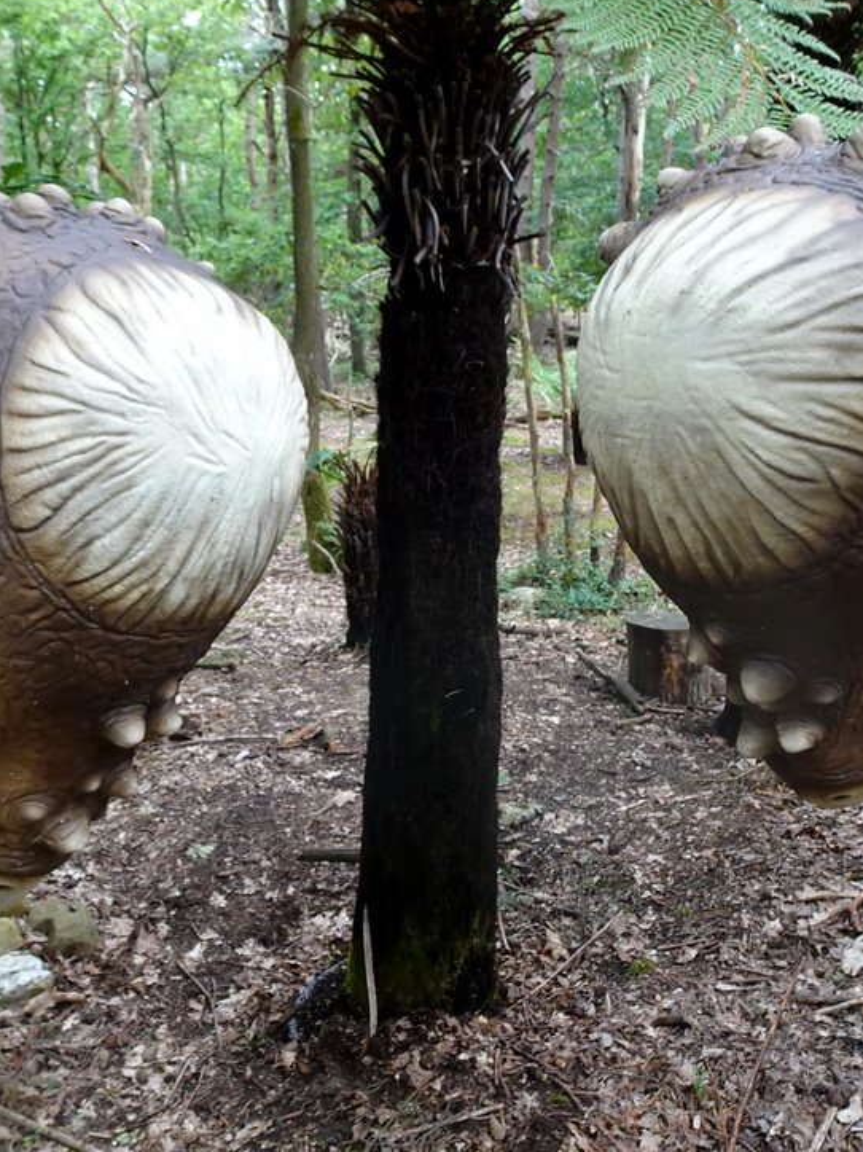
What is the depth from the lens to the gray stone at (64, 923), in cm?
341.2
